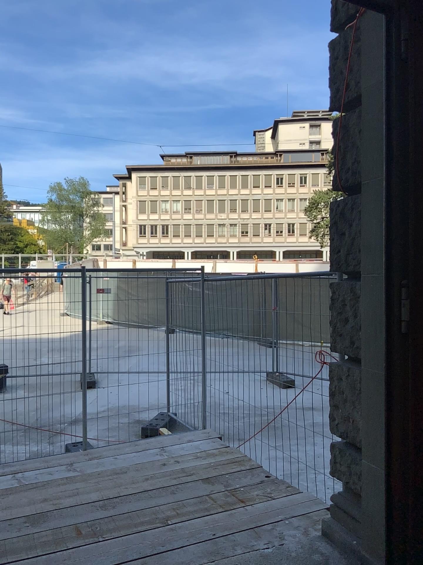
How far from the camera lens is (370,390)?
7.50 feet

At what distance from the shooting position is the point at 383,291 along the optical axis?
2.09 m

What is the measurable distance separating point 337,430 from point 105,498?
1.79m

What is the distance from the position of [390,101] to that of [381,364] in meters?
1.19

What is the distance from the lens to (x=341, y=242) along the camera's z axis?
111 inches

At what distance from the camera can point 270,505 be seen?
10.9 ft

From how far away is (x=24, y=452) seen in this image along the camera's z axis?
4.40 metres

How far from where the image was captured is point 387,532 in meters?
2.15

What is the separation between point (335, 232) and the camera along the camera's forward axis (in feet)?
9.45

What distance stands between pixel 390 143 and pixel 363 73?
2.17 ft

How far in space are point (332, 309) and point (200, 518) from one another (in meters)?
1.68

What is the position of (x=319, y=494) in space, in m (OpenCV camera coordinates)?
(1.01, 2.02, 4.34)

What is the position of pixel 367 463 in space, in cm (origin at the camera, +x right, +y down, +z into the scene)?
(81, 96, 241)

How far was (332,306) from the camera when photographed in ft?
9.57

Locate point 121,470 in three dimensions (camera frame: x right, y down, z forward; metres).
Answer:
(-0.76, 1.63, 3.96)

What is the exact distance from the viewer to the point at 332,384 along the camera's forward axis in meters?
2.96

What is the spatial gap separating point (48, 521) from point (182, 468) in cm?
121
